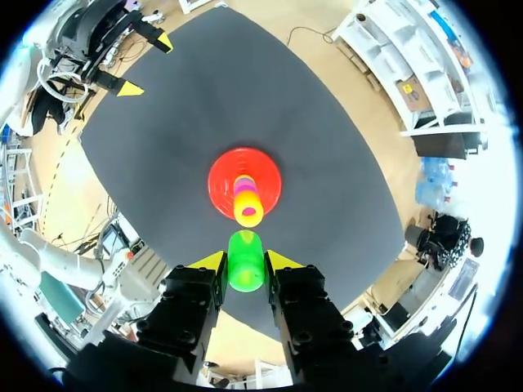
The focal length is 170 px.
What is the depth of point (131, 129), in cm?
36.7
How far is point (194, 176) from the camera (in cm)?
40.0
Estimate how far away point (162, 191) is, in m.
0.400
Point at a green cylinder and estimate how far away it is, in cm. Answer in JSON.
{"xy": [243, 260], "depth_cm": 10.0}
